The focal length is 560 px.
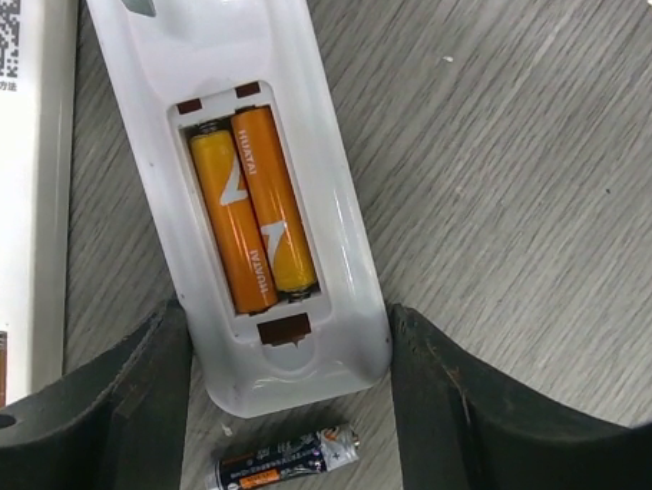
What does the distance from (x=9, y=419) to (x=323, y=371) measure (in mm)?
75

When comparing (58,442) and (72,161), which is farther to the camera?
(72,161)

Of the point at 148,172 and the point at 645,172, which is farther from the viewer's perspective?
the point at 645,172

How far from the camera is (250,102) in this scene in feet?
0.41

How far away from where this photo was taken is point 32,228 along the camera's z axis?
128 millimetres

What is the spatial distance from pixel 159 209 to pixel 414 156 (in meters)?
0.07

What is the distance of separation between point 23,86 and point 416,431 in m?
0.11

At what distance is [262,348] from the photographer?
13.4 cm

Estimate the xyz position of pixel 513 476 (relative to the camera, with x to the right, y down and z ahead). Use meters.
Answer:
(0.021, 0.026, 0.064)

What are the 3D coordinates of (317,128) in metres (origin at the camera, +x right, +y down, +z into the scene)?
(-0.002, -0.026, 0.127)

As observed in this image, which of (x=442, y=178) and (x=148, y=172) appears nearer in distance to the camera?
(x=148, y=172)

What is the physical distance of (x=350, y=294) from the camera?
0.435ft

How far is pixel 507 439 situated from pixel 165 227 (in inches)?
3.58

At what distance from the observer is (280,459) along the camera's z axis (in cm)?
15.1

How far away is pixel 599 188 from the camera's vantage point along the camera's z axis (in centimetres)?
15.0

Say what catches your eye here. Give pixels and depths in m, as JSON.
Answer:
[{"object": "loose dark battery", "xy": [281, 464], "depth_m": 0.150}, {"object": "white remote control", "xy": [260, 37], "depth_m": 0.123}]

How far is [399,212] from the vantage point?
0.491 ft

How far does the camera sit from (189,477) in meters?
0.16
